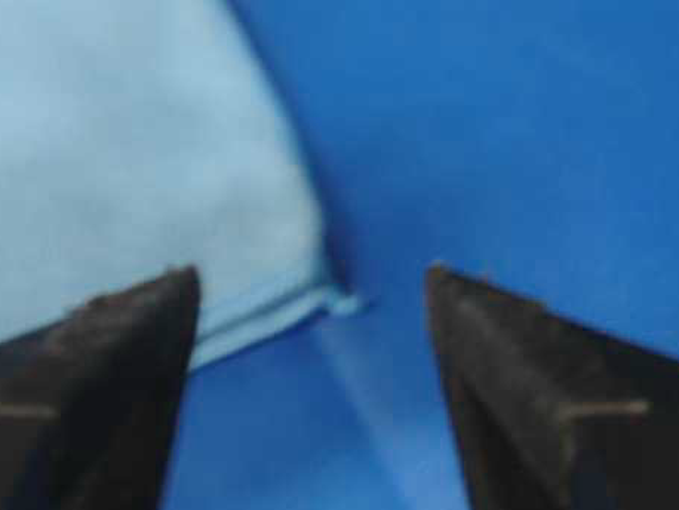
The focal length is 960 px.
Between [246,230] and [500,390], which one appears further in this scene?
[246,230]

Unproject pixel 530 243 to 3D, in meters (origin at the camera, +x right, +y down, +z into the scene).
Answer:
(0.055, -0.003, 0.278)

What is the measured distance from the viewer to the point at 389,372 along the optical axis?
0.265 meters

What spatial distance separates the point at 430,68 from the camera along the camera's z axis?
0.971 ft

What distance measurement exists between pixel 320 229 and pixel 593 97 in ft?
0.305

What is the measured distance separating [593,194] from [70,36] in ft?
0.544

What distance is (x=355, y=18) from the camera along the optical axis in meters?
0.302

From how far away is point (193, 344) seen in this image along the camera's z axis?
0.150 m

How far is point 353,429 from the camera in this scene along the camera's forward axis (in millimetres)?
259

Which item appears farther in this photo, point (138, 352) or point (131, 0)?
point (131, 0)

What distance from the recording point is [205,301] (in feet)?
0.883

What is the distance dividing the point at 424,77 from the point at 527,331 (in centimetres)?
19.2

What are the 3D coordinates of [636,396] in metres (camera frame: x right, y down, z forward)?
(0.028, 0.013, 0.091)

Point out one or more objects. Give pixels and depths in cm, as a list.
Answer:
- towel [42,147]: 28.3 cm

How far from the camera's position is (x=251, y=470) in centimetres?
25.5

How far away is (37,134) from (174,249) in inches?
2.19

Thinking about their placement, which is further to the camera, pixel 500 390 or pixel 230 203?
pixel 230 203

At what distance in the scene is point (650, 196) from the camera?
0.283 m
